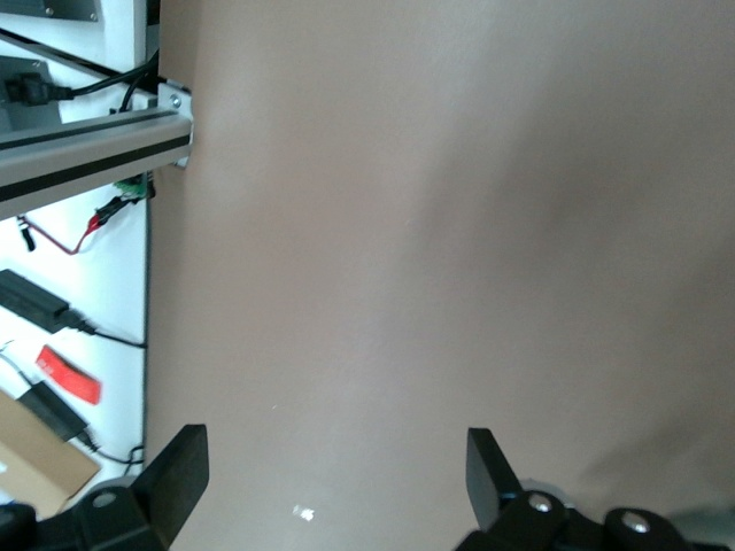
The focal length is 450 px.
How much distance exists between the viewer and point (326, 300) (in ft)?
1.594

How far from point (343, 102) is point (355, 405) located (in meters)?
0.349

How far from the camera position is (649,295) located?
1.260 ft

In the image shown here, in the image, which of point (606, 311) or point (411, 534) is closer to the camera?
point (606, 311)

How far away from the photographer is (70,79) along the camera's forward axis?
0.426 metres

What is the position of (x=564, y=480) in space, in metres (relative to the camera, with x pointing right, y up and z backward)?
(0.222, -0.232, -0.504)

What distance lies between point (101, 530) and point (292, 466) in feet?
1.918

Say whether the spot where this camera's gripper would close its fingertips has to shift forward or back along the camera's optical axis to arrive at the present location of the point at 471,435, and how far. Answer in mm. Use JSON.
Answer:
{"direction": "back", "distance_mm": 22}

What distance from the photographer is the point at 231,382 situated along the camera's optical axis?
23.31 inches

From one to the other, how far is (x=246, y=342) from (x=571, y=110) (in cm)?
42.8

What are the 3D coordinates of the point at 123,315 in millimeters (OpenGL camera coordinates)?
(-323, -50, -578)

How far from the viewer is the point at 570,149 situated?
35.0cm

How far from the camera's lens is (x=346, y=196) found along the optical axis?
0.424 meters

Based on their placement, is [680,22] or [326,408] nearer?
[680,22]

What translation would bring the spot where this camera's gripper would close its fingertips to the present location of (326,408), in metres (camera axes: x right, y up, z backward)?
(-0.044, -0.106, -0.398)

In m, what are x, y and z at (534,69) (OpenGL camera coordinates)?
(0.124, 0.157, -0.332)

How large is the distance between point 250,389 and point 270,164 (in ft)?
1.009

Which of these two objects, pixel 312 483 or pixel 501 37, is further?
pixel 312 483

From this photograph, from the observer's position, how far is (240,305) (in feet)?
1.723

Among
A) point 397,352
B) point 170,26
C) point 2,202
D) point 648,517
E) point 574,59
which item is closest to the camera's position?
point 648,517

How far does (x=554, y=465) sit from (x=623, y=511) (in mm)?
454

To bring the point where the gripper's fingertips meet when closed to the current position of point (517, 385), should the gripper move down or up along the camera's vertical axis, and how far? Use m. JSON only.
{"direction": "down", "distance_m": 0.054}

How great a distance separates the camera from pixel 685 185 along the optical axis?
1.111 ft

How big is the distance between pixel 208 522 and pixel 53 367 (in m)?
0.372

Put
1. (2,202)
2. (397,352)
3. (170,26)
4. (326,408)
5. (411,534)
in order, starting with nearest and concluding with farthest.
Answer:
(2,202) < (170,26) < (397,352) < (326,408) < (411,534)

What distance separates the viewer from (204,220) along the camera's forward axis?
1.588ft

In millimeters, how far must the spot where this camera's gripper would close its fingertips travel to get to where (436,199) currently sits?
279
